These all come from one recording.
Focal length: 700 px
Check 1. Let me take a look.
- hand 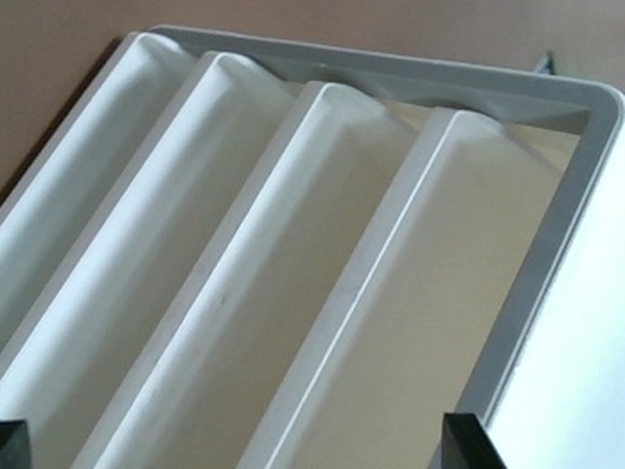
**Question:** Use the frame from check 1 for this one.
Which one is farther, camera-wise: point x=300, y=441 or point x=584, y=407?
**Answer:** Depth comparison of point x=300, y=441 and point x=584, y=407: the farther is point x=584, y=407.

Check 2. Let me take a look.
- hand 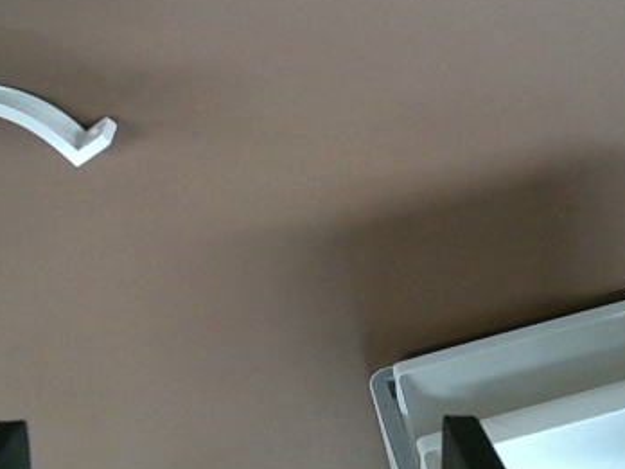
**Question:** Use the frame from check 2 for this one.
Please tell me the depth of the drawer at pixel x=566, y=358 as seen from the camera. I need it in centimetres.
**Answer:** From the lens, the drawer at pixel x=566, y=358 is about 52.6 centimeters away.

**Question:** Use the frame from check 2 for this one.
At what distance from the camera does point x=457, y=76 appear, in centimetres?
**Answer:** Point x=457, y=76 has a depth from the camera of 41.8 centimeters.

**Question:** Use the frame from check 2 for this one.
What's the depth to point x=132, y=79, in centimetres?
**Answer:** The distance between the camera and point x=132, y=79 comes out to 38.5 centimeters.

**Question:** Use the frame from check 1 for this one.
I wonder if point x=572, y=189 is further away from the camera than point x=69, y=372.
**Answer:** no

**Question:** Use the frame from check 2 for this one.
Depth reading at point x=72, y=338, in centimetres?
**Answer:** By my estimate, point x=72, y=338 is 47.2 centimeters from the camera.

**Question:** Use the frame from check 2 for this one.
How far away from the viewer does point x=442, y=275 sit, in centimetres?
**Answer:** From where the picture was taken, point x=442, y=275 is about 49.6 centimeters away.

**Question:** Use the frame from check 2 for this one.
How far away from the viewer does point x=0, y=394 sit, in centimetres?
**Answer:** The estimated depth of point x=0, y=394 from the camera is 48.7 centimeters.

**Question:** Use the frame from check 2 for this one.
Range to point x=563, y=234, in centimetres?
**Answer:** Relative to the camera, point x=563, y=234 sits at a depth of 49.5 centimeters.

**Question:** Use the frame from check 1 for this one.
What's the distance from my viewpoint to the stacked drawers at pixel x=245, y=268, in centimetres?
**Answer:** The scene depth at the stacked drawers at pixel x=245, y=268 is 31.2 centimeters.

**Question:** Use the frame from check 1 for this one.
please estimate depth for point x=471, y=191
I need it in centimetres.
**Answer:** The z-distance from the camera to point x=471, y=191 is 28.3 centimeters.

